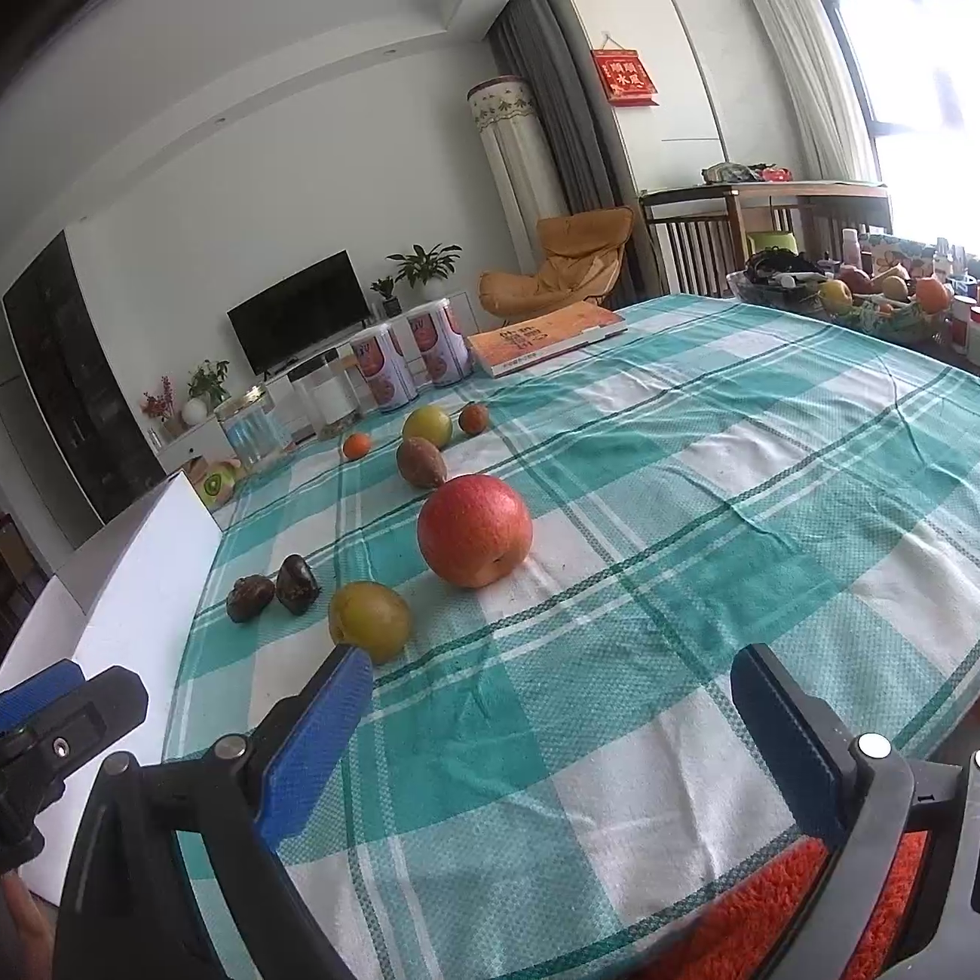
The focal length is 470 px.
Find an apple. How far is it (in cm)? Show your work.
Pixel: (476, 525)
Edges: (433, 570), (514, 490)
Apparent span = √((514 − 433)² + (570 − 490)²) = 114 px
Real span ≈ 6.6 cm
Distance = focal length × real span ÷ apparent span = 470 × 6.6 ÷ 114 = 27.2 cm
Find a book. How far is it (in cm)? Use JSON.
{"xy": [510, 348], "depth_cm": 61.5}
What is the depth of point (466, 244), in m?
2.629
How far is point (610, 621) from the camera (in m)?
0.236
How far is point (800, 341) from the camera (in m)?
0.458
